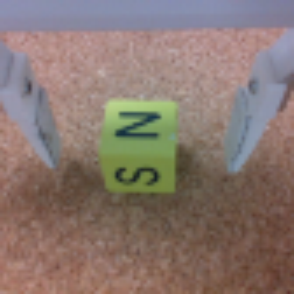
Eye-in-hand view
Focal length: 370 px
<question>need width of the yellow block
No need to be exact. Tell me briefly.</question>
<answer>3 cm</answer>
